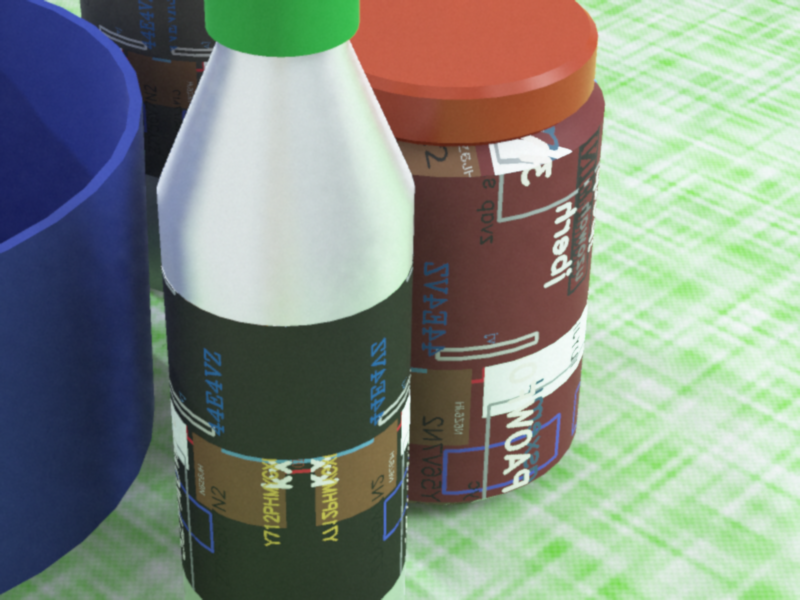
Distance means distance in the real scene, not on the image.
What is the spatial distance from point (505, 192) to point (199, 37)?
0.125 m

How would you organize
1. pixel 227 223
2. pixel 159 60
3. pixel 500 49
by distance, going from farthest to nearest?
pixel 159 60, pixel 500 49, pixel 227 223

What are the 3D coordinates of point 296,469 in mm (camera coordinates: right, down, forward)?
(-22, 36, 389)

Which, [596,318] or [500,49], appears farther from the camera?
[596,318]

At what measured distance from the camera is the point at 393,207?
369 millimetres

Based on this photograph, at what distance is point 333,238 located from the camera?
0.360 meters

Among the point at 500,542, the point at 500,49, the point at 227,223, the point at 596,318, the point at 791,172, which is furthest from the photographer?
the point at 791,172

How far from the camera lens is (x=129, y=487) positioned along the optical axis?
47.8 cm

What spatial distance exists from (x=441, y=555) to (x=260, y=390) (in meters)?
0.100

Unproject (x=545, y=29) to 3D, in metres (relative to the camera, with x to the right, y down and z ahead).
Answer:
(0.034, -0.063, 0.429)

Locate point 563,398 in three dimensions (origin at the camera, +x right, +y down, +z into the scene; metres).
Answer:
(0.041, 0.025, 0.468)

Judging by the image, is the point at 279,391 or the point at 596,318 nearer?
the point at 279,391

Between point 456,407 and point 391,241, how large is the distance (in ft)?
0.290

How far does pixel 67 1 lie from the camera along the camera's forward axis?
2.352ft

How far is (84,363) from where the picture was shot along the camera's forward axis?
43.5cm

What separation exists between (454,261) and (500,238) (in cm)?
1.2

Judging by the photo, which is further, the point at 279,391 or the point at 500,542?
the point at 500,542

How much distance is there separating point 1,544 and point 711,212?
266mm

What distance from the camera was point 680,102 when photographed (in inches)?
25.85

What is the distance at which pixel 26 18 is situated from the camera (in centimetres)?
50.2

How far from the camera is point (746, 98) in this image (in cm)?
66.0

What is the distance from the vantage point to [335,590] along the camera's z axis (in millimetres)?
411

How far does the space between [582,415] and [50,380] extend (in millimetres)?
154
